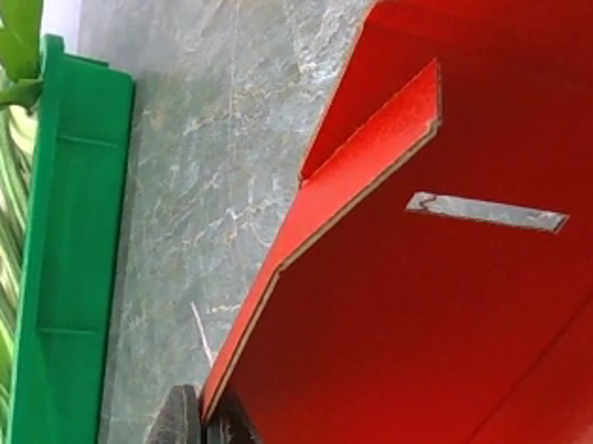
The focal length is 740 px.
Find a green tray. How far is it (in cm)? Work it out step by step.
Location: (68, 279)
Edge pixels: (23, 286), (111, 294)
Size in the image = sqrt((111 - 23)**2 + (294 - 286)**2) = 88 px
Physical size ~ 6.0 cm
Distance from the camera = focal length * physical size / size in the image = 740 * 6.0 / 88 = 50.5 cm
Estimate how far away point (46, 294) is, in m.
0.474
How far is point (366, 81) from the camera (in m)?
0.110
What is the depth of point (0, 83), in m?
0.477
